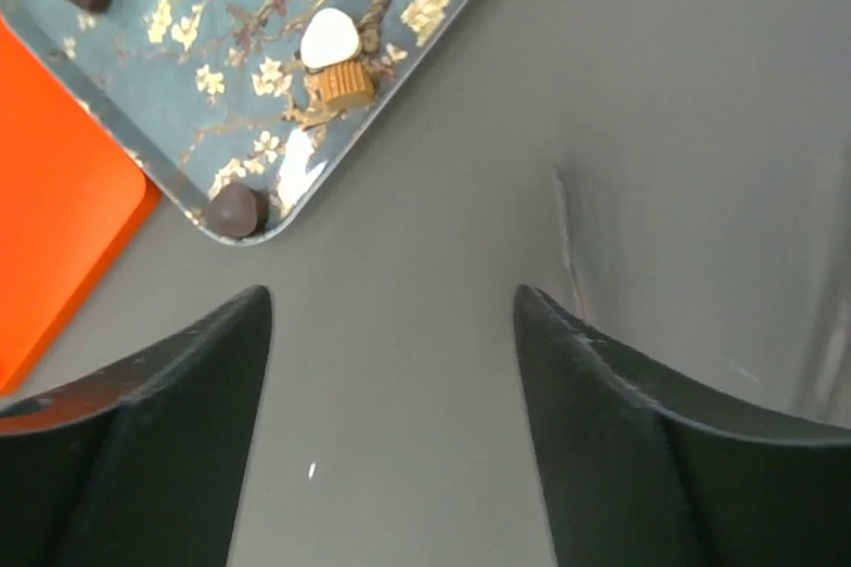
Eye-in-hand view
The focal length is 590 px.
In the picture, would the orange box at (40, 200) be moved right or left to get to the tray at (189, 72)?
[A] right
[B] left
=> A
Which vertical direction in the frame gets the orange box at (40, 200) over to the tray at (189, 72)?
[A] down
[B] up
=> B
